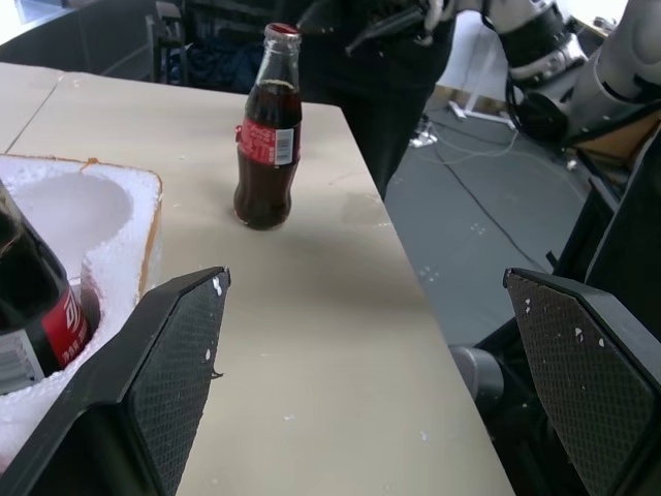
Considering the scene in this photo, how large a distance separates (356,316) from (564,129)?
0.847ft

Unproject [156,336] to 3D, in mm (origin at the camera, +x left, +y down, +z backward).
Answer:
(28, 14, -66)

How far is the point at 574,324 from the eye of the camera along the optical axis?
0.075 m

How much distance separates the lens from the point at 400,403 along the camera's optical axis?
28.9 centimetres

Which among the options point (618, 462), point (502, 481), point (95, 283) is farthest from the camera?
point (502, 481)

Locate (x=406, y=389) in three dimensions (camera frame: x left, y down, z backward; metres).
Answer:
(-0.055, 0.102, -0.299)

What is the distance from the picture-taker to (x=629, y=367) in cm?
6.2

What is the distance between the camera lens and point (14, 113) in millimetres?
453

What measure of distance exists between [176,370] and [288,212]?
34.0cm

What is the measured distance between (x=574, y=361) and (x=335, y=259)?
1.040 ft

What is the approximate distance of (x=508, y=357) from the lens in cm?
48.7

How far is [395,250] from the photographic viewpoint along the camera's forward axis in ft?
1.387

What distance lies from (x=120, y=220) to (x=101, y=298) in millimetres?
61

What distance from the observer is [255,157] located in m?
0.353

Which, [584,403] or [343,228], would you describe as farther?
[343,228]

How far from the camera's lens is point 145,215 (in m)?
0.229

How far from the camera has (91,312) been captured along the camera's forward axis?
0.191 m

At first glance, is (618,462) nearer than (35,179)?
Yes

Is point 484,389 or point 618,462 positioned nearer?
point 618,462

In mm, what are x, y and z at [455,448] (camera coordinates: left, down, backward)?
(-84, 134, -273)

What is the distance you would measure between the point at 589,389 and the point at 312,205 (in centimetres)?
38.9

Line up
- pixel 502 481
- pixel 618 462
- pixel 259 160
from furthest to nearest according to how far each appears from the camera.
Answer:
pixel 259 160, pixel 502 481, pixel 618 462

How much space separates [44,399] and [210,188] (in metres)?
0.302
